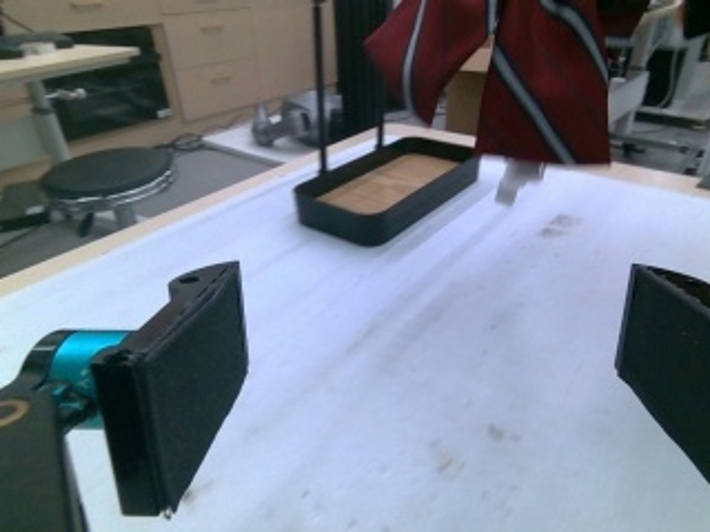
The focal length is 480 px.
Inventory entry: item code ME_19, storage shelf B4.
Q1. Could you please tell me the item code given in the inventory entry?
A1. The item code is ME_19.

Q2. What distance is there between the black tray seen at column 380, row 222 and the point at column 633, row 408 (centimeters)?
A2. Roughly 22.0 cm

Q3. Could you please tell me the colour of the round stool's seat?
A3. Black

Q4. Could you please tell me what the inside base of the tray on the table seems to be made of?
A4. It seems to be made of wood.

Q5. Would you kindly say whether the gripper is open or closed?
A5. The gripper is open.

